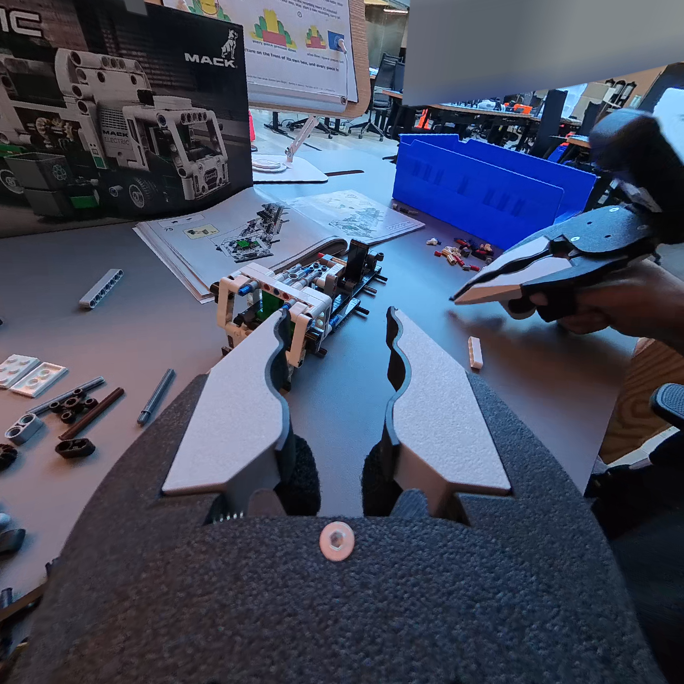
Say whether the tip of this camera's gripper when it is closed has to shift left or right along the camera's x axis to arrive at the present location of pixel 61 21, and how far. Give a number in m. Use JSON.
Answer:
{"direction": "left", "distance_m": 0.234}

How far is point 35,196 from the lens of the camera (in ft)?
0.948

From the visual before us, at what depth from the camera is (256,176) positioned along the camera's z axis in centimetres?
53.0

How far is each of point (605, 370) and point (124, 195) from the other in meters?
0.552

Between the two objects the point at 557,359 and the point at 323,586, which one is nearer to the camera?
the point at 323,586

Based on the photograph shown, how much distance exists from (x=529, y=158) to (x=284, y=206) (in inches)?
19.28

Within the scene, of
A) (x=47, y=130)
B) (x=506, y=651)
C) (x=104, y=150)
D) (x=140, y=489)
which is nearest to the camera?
(x=506, y=651)

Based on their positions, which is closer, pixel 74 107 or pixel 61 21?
pixel 61 21

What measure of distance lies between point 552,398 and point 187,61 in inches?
19.22

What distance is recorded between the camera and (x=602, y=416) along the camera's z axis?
0.788 feet

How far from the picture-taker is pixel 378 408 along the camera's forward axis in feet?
0.702

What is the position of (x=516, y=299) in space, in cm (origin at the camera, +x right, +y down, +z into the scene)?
(17.4, -4.2, 28.6)

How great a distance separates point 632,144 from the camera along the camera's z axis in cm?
19.5

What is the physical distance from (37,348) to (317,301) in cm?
20.7

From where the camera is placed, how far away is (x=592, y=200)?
7.260ft

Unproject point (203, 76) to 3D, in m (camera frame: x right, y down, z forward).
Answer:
(-0.152, -0.291, 0.315)

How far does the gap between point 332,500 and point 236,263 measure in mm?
258

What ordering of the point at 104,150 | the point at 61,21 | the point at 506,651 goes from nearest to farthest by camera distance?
the point at 506,651, the point at 61,21, the point at 104,150

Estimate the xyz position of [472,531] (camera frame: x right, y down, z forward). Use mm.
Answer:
(23, 34, 51)

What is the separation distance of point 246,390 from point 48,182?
37.8cm

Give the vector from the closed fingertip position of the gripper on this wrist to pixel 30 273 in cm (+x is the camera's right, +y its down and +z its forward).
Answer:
(-28.5, -4.8, 11.0)

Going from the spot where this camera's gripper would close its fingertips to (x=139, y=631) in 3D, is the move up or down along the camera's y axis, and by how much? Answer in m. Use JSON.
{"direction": "down", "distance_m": 0.055}

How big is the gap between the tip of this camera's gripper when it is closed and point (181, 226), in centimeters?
31.5

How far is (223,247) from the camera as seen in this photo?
335 mm

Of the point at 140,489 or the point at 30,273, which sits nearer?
the point at 140,489

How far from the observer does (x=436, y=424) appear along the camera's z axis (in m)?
0.076

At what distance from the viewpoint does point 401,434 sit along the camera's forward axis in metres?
0.074
